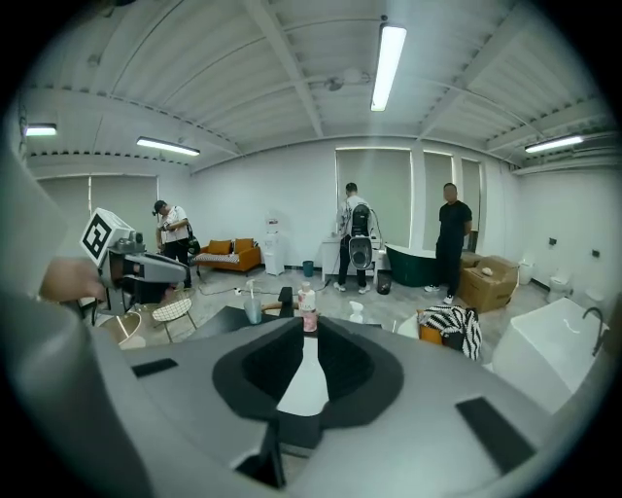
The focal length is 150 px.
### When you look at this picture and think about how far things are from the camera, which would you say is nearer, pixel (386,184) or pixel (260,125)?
Pixel (260,125) is nearer.

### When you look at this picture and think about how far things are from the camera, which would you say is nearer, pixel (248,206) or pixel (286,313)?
Pixel (286,313) is nearer.

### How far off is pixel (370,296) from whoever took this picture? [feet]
Its depth is about 6.7 ft.

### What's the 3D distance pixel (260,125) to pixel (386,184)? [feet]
Around 8.4 ft.

